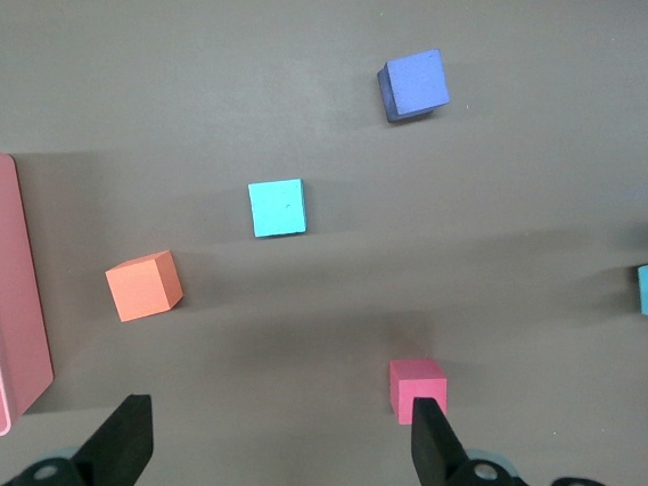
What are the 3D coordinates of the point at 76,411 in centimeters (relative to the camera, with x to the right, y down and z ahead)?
(-33.3, 22.7, 58.2)

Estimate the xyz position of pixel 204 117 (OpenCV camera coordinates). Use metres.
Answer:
(-0.146, -0.152, 0.531)

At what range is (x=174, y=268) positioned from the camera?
558 millimetres

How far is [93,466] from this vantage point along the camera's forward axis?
0.112 meters

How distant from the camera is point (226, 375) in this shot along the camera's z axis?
584 millimetres

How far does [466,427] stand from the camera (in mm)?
612

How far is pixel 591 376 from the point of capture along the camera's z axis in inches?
23.97

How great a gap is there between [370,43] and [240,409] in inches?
19.58

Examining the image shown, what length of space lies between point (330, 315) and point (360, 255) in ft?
0.290

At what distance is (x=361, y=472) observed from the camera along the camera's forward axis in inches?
24.24

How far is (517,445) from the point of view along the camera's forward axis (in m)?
0.620

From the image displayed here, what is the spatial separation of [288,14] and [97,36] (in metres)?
0.228

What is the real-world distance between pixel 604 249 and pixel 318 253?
0.373m

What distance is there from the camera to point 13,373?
482 mm

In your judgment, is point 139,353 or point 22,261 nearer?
point 22,261

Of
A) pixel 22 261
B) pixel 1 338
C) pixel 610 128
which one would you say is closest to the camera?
pixel 1 338

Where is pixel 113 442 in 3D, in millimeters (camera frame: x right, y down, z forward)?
(-58, 55, 119)

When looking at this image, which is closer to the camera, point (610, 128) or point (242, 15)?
point (242, 15)

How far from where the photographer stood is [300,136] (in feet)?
1.771

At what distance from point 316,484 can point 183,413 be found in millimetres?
209

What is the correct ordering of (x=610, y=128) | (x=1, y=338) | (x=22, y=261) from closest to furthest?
(x=1, y=338), (x=22, y=261), (x=610, y=128)

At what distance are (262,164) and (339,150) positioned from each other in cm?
9.7
